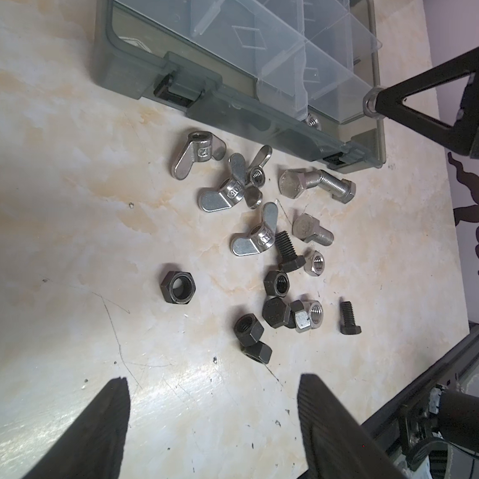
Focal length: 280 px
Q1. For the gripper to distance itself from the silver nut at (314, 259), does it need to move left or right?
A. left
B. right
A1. A

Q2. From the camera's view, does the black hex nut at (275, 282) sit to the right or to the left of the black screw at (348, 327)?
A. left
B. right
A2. A

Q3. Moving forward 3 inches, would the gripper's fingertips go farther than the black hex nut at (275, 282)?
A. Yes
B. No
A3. B

